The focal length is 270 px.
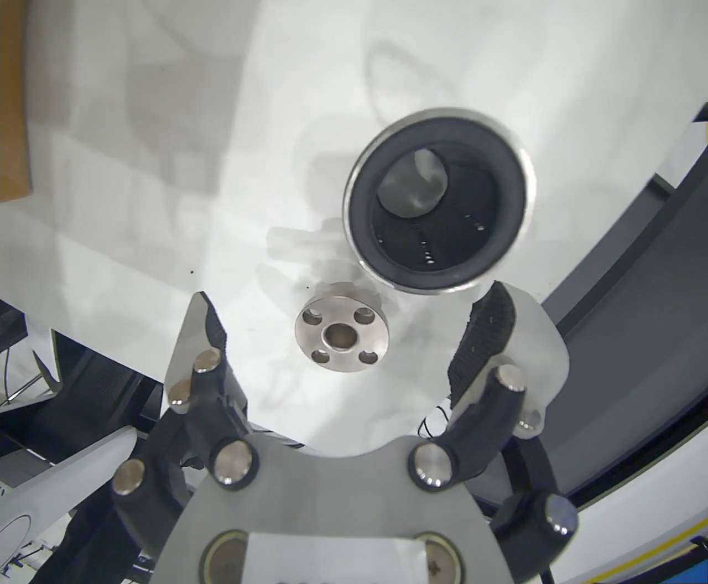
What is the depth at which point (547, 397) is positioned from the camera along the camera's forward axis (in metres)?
0.070

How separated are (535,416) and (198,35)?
0.651ft

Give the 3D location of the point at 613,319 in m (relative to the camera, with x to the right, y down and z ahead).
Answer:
(0.385, 0.051, 0.350)

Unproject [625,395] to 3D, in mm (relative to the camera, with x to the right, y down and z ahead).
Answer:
(472, 186, 400)

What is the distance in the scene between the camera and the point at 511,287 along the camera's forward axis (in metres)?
0.089

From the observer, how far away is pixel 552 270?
14.0cm

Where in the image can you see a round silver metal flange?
(340,334)

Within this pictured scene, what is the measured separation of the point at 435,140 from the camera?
2.59 inches

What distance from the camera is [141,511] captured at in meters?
0.058

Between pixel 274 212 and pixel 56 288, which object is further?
pixel 56 288

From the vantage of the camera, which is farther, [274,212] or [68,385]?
[68,385]

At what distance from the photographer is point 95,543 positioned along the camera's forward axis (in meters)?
0.862

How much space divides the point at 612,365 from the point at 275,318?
51.8 cm

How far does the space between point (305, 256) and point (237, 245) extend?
0.141 ft

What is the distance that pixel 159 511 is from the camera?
59 millimetres

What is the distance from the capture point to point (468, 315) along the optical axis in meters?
0.161

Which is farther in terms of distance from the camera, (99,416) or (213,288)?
(99,416)

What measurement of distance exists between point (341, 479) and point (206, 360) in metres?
0.054
